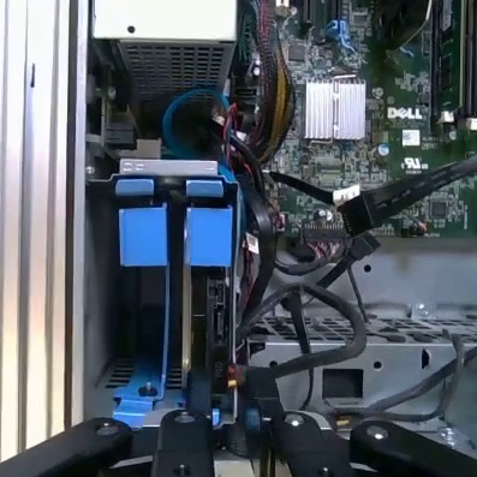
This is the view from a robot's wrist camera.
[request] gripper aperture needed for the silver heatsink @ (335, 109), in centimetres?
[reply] 4.2cm
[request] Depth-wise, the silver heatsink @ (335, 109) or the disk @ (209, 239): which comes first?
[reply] the disk
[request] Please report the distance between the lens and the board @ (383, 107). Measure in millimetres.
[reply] 349mm
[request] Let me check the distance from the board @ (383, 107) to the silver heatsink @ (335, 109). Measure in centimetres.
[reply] 4.0cm
